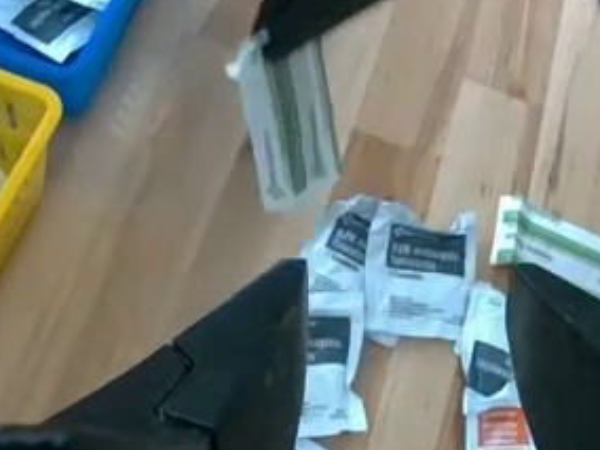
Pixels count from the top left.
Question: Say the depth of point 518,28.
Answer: 34.7 centimetres.

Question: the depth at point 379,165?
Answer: 30.6 centimetres.

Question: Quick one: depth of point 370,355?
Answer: 27.5 centimetres.

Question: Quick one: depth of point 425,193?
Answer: 30.4 centimetres.

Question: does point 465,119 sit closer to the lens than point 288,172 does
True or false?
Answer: False.

